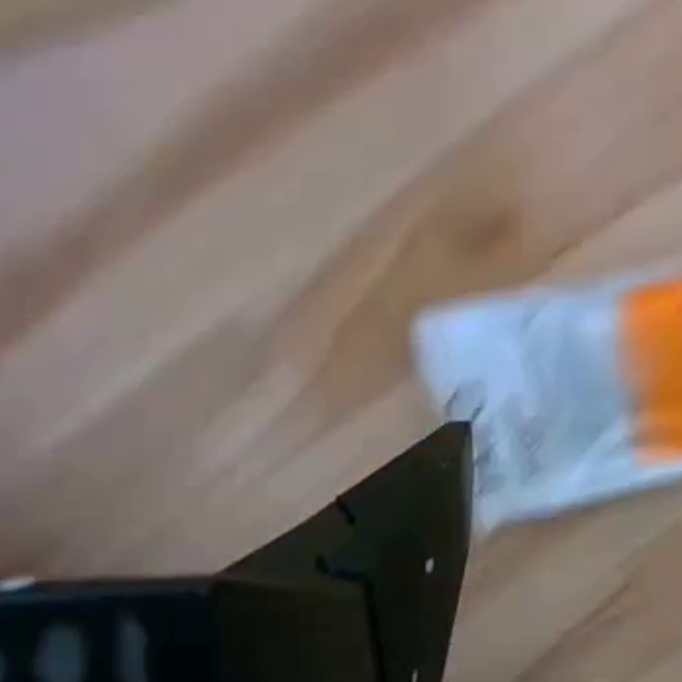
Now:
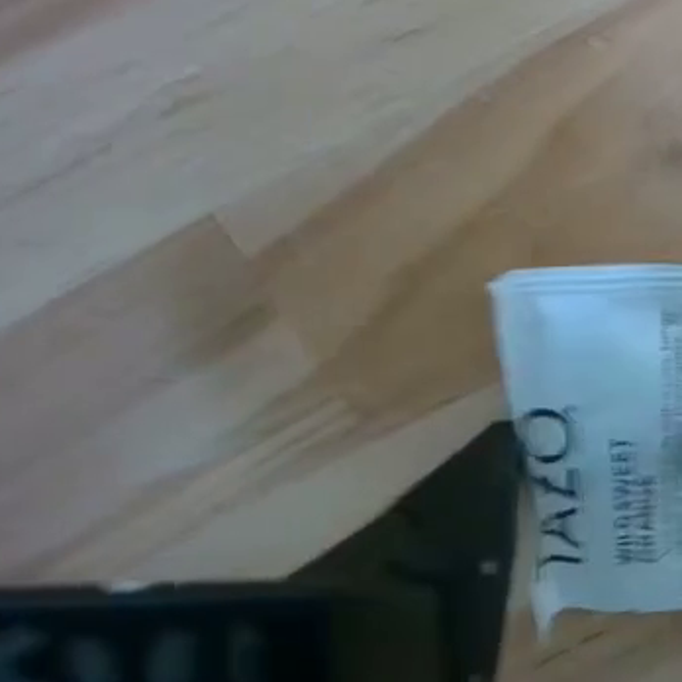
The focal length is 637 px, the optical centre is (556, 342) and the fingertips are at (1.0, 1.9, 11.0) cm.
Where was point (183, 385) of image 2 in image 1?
[231, 407]
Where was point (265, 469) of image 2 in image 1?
[279, 452]
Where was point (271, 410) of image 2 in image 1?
[282, 416]
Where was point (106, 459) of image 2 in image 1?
[190, 457]
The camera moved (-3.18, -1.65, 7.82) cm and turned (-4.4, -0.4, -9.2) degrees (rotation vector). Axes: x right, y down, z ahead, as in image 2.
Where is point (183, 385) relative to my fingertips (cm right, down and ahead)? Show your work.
Same point in image 1: (231, 407)
Lens distortion: small
Without the rotation = (231, 407) rotated by (4.4, 0.4, 9.2) degrees = (235, 306)
Shift in y = 306 - 385 = -79 px
Pixels from centre = 306 - 342 = -36 px
Depth = (focal length * move down - pixels from centre * move ahead) / shift = (637 * (-1.65) - (-36) * 7.82) / (-79) = (-1051.05 - (-281.52)) / (-79) = -769.53 / (-79) = 9.7 cm
Right of the camera = (x - centre x) * depth / focal length = (183 - 556) * 9.7 / 637 = -5.7 cm
Down from the camera = (y - centre y) * depth / focal length = (385 - 342) * 9.7 / 637 = 0.7 cm
Offset = (right, down, depth) - fingertips = (-5.7, 0.7, 9.7) - (1.0, 1.9, 11.0) = (-6.7, -1.2, -1.3) cm
Would closing now pinch that exact spot? no
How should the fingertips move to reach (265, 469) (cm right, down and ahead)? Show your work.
Same point in image 1: (279, 452)
Lens distortion: small
Without the rotation = (279, 452) rotated by (4.4, 0.4, 9.2) degrees = (276, 357)
Shift in y = 357 - 469 = -112 px
Pixels from centre = 357 - 342 = 15 px
Depth = (focal length * move down - pixels from centre * move ahead) / shift = (637 * (-1.65) - 15 * 7.82) / (-112) = (-1051.05 - 117.3) / (-112) = -1168.35 / (-112) = 10.4 cm
Right of the camera = (x - centre x) * depth / focal length = (265 - 556) * 10.4 / 637 = -4.8 cm
Down from the camera = (y - centre y) * depth / focal length = (469 - 342) * 10.4 / 637 = 2.1 cm
Offset = (right, down, depth) - fingertips = (-4.8, 2.1, 10.4) - (1.0, 1.9, 11.0) = (-5.8, 0.2, -0.6) cm
Would closing now pinch that exact spot? no
